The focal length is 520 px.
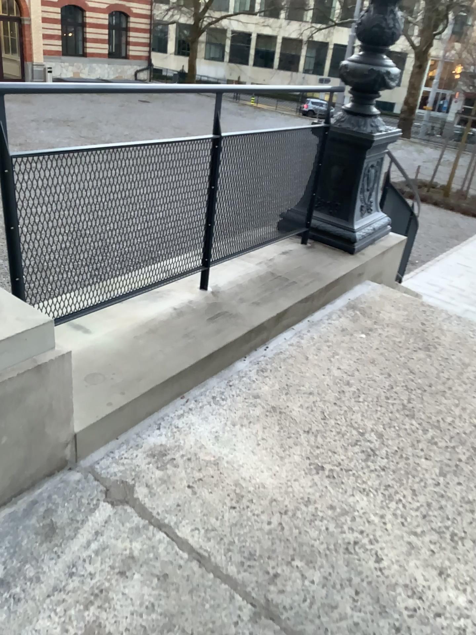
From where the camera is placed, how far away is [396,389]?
8.17ft

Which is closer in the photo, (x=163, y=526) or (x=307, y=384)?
(x=163, y=526)

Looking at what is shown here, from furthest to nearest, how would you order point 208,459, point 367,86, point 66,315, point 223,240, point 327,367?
point 367,86, point 223,240, point 327,367, point 66,315, point 208,459

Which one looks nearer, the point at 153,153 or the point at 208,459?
the point at 208,459

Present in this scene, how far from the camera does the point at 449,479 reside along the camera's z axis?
198 cm

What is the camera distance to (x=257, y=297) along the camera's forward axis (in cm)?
285

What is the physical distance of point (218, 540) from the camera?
63.9 inches

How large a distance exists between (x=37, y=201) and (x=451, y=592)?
1827mm

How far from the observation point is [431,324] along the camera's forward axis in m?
3.15

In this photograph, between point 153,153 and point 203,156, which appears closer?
point 153,153

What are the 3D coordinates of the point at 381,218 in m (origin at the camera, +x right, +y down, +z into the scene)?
(1.09, -0.70, 3.93)

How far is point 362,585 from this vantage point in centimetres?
155

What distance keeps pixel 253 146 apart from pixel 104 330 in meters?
1.23

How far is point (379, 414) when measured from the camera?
2.30 m

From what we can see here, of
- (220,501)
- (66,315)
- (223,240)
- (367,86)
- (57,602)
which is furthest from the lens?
(367,86)

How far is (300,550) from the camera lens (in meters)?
1.62

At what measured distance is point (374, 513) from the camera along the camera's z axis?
1.79 m

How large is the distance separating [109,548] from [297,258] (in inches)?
89.2

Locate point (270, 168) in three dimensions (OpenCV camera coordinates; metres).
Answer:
(0.19, -0.81, 2.97)

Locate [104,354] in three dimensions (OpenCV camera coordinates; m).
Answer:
(-0.56, 0.19, 2.20)

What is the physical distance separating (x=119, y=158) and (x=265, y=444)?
1264 mm

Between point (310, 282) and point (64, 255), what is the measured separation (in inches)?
61.2

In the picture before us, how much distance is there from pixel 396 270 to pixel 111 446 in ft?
10.4
